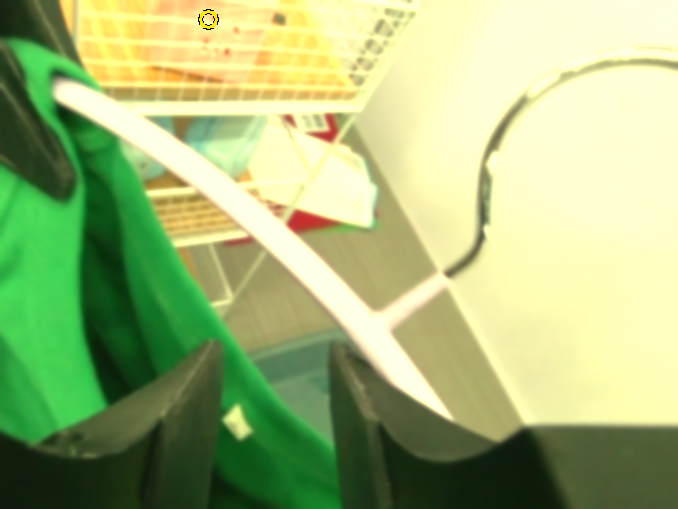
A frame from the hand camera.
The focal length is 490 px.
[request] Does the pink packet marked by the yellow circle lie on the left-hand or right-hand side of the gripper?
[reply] Left.
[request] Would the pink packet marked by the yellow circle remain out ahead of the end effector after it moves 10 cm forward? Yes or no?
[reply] Yes.
